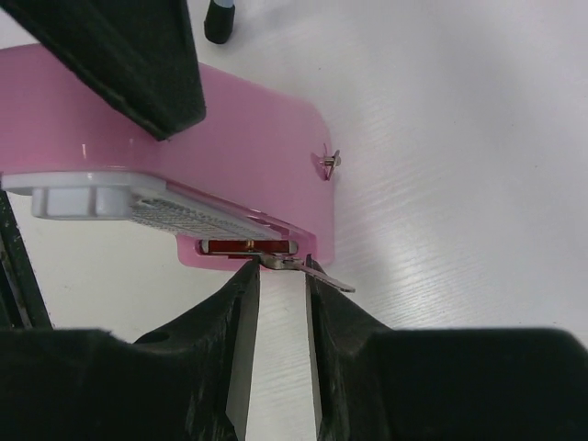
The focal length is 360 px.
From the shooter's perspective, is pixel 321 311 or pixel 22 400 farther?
pixel 321 311

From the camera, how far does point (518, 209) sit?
23.9 cm

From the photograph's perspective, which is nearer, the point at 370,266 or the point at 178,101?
the point at 178,101

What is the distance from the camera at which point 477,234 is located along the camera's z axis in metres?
0.243

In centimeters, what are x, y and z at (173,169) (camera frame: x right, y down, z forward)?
(-2.6, -1.1, 7.6)

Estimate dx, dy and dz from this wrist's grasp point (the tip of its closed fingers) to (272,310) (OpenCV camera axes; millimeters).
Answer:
(-11, 45, 113)

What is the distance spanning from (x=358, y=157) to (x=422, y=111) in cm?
5.3

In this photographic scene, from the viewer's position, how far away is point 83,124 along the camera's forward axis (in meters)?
0.066

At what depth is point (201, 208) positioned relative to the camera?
0.306 feet

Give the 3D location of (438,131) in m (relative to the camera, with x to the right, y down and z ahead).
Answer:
(0.097, -0.062, 0.245)

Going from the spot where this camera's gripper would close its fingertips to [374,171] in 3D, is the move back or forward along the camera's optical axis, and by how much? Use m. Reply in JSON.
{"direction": "forward", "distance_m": 0.102}

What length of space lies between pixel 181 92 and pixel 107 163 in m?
0.019

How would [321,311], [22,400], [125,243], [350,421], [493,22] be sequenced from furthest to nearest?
[125,243], [493,22], [321,311], [350,421], [22,400]

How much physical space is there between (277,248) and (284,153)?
70mm

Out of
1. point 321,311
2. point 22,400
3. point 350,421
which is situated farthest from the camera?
point 321,311

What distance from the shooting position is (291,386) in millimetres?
261

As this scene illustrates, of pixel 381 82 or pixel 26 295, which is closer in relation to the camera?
pixel 381 82

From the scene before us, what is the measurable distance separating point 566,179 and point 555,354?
25.7cm

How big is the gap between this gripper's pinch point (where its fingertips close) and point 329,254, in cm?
9.0

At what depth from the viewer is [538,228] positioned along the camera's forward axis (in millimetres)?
237

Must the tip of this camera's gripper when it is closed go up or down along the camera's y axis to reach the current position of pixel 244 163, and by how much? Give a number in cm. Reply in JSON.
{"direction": "up", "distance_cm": 3.7}

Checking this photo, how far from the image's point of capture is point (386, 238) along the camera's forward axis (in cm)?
25.1

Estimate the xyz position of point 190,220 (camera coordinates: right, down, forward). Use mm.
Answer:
(-33, -1, 112)

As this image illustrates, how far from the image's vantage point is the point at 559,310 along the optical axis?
23.6cm

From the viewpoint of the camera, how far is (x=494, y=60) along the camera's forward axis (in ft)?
0.784

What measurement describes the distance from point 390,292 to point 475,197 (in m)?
0.087

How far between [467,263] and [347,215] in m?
0.087
